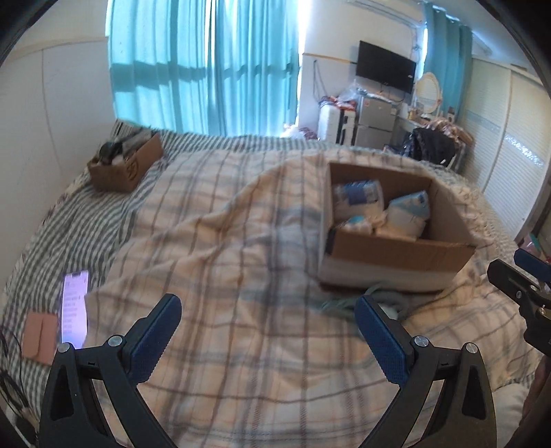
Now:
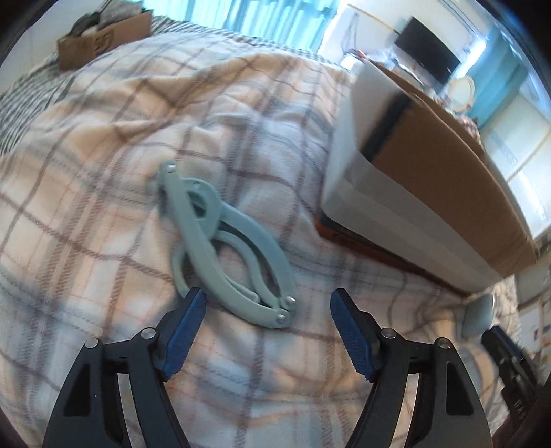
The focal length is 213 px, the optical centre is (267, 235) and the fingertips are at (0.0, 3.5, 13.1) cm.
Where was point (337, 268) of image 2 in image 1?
[335, 301]
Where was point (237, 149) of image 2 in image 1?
[270, 257]
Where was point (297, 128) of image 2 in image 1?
[298, 228]
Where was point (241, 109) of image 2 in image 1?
[264, 229]
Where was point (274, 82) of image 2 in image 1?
[275, 195]
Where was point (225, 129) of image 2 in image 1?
[260, 246]
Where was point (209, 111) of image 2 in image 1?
[246, 233]
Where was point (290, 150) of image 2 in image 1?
[297, 249]
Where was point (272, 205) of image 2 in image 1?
[296, 282]
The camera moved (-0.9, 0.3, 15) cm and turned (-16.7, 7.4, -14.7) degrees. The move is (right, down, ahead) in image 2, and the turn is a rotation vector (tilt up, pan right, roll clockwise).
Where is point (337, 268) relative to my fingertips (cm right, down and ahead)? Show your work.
Same point in image 1: (335, 301)
Lens distortion: small
Without the rotation = (335, 301) rotated by (16.7, -7.4, 14.7) degrees = (293, 247)
Disparity in x = 293 - 337 = -44 px
Pixels from centre = 293 - 267 = 26 px
Depth = (focal length × move right - pixels from centre × move ahead) / disparity = (213 × (-0.9) - 26 × 15) / (-44) = (-191.7 - 390) / (-44) = -581.7 / (-44) = 13.2 cm
Right of the camera ≈ 4.6 cm
Down from the camera ≈ 2.1 cm
From the fingertips = (right, down, depth) - fingertips = (4.6, 2.1, 13.2) - (0.0, 3.5, 13.1) = (4.6, -1.4, 0.1) cm
Would closing now pinch that exact spot? maybe
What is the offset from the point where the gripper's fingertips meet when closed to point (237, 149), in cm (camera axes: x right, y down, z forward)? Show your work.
Same point in image 1: (270, 257)
Lens distortion: too large to triangulate
Depth ≈ 15.0 cm
Right of the camera ≈ -2.3 cm
Down from the camera ≈ -6.6 cm
From the fingertips = (right, down, depth) - fingertips = (-2.3, -6.6, 15.0) - (0.0, 3.5, 13.1) = (-2.3, -10.1, 1.9) cm
Would closing now pinch that exact spot? no
